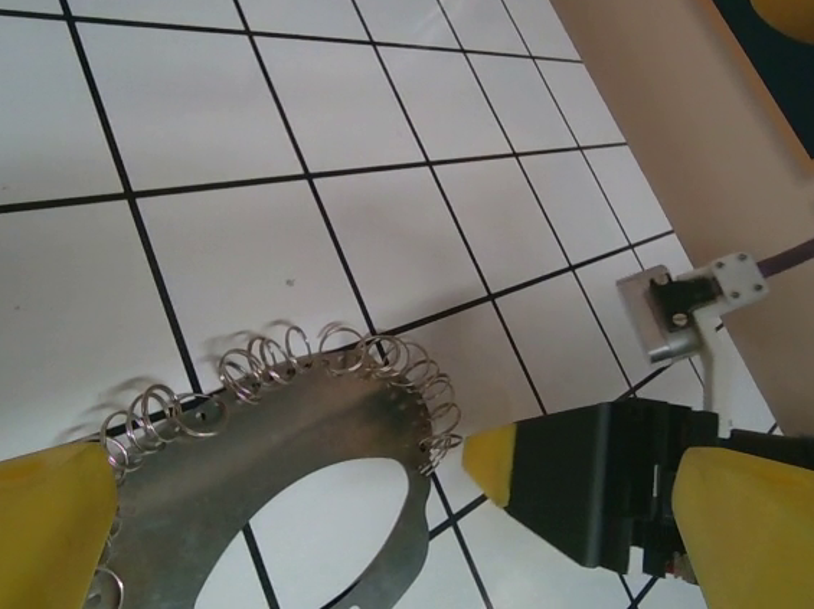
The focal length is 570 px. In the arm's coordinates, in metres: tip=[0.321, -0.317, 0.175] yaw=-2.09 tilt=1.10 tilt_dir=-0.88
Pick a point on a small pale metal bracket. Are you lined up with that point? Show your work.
Small pale metal bracket: pixel (677, 307)
Where the gripper would land if it went straight down: (142, 540)
Gap right in the image ~ 0.166 m
Gap up in the image ~ 0.088 m
Image right, in the arm's axes = (cos(yaw), sin(yaw)) = (cos(-2.09), sin(-2.09)) = (-0.496, -0.868)
Image up, in the arm's axes = (-sin(yaw), cos(yaw)) = (0.868, -0.496)
Move = gap right * image right + gap up * image up = 0.166 * (-0.496, -0.868) + 0.088 * (0.868, -0.496) = (-0.006, -0.188) m
New position = tip + move = (0.321, -0.317) + (-0.006, -0.188) = (0.315, -0.505) m
Length of the move = sqrt((-0.006)**2 + (-0.188)**2) = 0.188 m
Lined up (within 0.02 m)? 0.188 >= 0.02, so no
